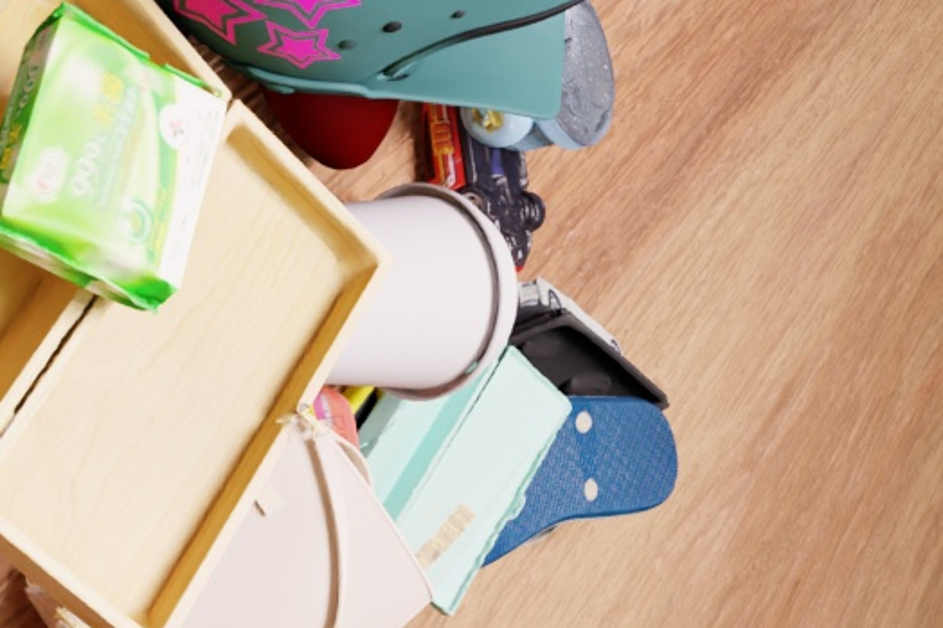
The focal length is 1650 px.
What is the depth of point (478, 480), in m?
1.057
